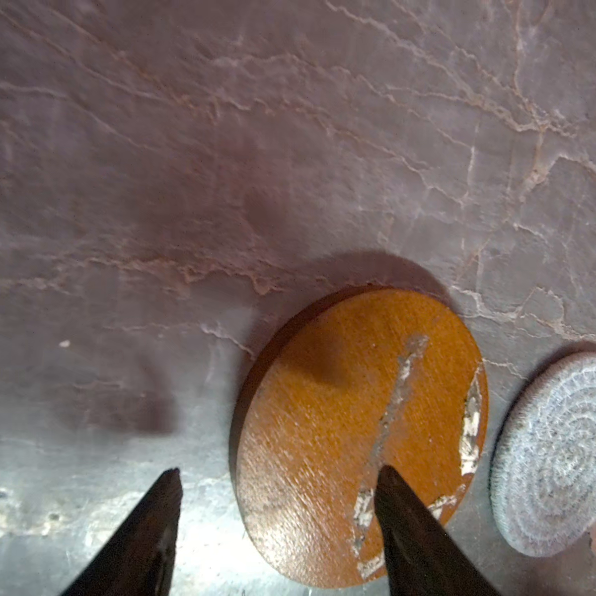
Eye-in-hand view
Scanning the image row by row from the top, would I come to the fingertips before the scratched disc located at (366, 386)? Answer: no
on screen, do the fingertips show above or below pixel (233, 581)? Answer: above
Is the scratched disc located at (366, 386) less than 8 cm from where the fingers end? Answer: yes
